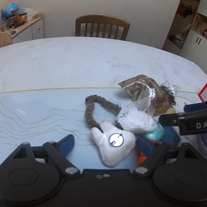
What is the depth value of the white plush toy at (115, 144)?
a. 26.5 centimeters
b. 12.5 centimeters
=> b. 12.5 centimeters
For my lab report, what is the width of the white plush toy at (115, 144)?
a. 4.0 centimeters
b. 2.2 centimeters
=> a. 4.0 centimeters
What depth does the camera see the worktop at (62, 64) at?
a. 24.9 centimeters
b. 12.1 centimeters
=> a. 24.9 centimeters
